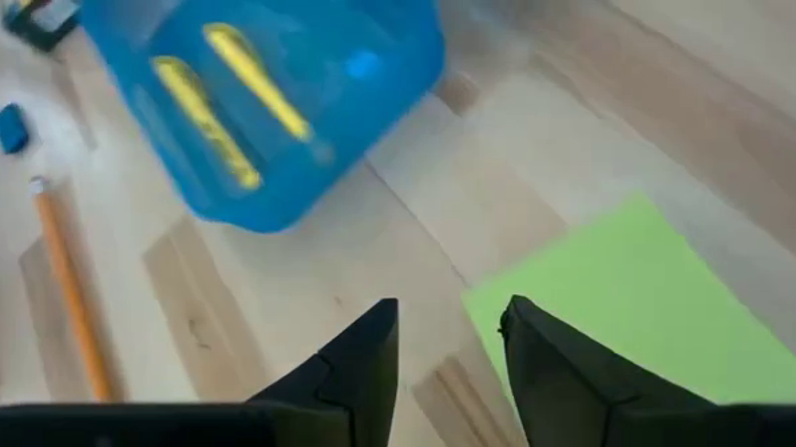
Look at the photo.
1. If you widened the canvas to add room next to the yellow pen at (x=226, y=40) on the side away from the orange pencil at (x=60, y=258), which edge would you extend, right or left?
right
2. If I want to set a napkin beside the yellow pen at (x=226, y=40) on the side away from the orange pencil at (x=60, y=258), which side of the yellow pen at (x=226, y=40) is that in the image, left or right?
right
